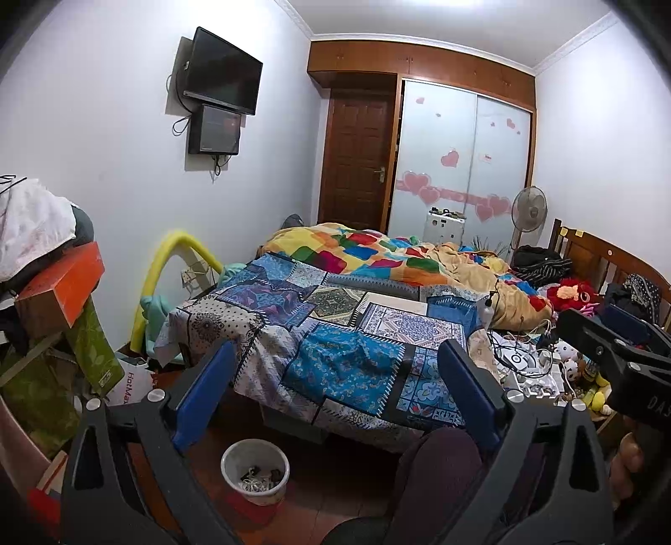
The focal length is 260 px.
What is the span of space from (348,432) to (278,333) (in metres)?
0.305

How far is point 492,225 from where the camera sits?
2.314 metres

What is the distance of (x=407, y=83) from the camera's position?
2036 mm

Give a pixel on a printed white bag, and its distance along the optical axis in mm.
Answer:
(134, 379), 683 mm

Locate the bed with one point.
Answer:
(348, 335)

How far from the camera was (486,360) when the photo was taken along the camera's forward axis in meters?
0.625

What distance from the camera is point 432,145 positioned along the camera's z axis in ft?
7.269

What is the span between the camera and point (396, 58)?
1930 mm

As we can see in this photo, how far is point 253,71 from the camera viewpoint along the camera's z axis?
4.221ft

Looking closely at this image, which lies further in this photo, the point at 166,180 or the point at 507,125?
the point at 507,125

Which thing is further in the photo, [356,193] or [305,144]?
[356,193]

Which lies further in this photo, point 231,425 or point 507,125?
point 507,125

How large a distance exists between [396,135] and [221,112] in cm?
170.0

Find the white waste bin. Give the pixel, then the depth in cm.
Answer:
(255, 471), 60.3 cm

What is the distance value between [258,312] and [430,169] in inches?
90.40

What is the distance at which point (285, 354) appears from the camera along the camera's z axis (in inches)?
23.64

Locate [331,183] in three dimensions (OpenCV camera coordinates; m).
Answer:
(-0.061, -1.132, 3.219)

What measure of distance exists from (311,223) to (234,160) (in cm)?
187.7

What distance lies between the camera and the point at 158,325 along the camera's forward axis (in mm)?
907

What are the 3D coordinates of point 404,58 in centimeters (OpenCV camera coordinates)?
(69.9, -218.3, 191.2)
